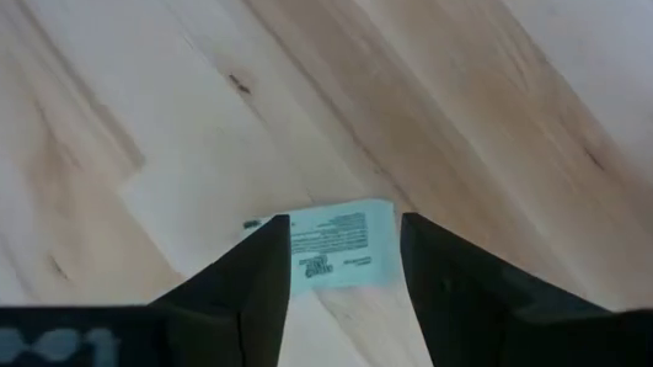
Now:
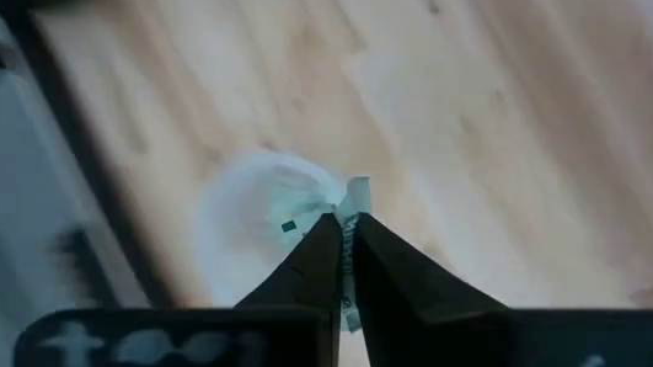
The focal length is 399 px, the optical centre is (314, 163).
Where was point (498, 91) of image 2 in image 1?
[361, 204]
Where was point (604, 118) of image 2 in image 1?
[526, 225]
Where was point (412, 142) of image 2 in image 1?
hidden
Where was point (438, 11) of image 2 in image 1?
[245, 89]
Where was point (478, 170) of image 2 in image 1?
[356, 334]
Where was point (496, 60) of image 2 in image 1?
[348, 156]
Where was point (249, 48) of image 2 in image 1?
out of view
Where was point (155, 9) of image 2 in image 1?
out of view
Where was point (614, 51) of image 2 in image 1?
[518, 120]
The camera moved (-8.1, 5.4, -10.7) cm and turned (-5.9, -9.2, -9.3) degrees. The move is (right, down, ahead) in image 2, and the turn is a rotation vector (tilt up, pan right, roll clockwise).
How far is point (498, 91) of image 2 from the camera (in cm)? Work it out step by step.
In image 1: (361, 204)
Lens distortion: small
Without the rotation = (361, 204) rotated by (5.9, 9.2, 9.3) degrees = (423, 176)
Parallax in y = 176 - 91 = 85 px
Pixels from centre = 176 - 163 = 13 px
Depth = (focal length * move down - pixels from centre * move ahead) / parallax = (399 * 5.4 - 13 * (-10.7)) / 85 = (2154.6 - (-139.1)) / 85 = 2293.7 / 85 = 27.0 cm
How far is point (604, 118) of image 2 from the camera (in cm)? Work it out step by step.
In image 1: (526, 225)
Lens distortion: small
Without the rotation = (526, 225) rotated by (5.9, 9.2, 9.3) degrees = (601, 230)
Parallax in y = 230 - 118 = 112 px
Pixels from centre = 230 - 163 = 67 px
Depth = (focal length * move down - pixels from centre * move ahead) / parallax = (399 * 5.4 - 67 * (-10.7)) / 112 = (2154.6 - (-716.9)) / 112 = 2871.5 / 112 = 25.6 cm
